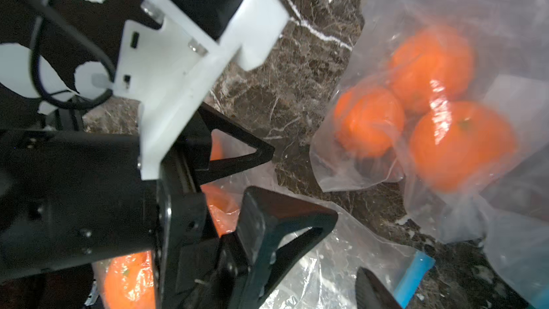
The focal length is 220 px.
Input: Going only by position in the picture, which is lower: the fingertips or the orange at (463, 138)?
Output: the fingertips
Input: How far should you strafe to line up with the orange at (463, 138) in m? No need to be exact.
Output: right: 0.14
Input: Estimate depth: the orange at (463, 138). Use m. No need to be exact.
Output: 0.18
